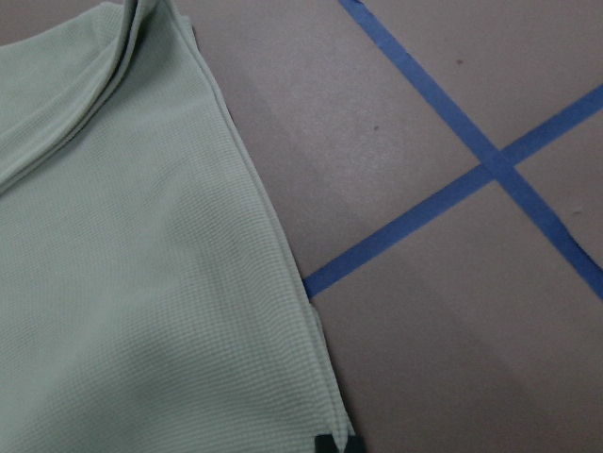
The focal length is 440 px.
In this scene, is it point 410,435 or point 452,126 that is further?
point 452,126

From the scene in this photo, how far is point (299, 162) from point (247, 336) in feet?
0.309

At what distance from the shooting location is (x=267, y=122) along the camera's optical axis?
0.245m

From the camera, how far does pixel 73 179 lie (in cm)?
26.4

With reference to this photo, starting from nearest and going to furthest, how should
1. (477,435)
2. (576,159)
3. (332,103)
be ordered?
(477,435), (576,159), (332,103)

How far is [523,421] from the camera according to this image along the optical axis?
0.564 feet

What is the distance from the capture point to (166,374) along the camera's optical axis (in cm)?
19.8

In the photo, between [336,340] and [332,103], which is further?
[332,103]

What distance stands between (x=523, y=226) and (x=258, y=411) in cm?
14.2

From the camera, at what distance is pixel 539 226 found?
7.59 inches

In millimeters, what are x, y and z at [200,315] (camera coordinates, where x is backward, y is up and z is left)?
(-201, -42, 47)

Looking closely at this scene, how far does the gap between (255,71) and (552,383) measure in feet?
0.713

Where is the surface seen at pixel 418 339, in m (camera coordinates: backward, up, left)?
(-0.190, -0.050, -0.051)

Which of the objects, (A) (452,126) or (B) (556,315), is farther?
(A) (452,126)

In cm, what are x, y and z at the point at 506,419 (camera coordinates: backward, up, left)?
(-17.4, -7.8, -8.1)

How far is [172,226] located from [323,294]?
0.287 ft

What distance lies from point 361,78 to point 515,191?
0.100 metres

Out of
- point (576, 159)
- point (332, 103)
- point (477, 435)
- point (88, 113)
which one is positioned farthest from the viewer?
point (88, 113)

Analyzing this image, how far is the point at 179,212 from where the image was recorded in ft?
0.754

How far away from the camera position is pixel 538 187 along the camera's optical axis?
0.650 feet

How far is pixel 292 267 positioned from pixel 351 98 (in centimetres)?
10.0

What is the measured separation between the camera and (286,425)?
18.1 centimetres

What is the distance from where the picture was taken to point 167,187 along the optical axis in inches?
9.55
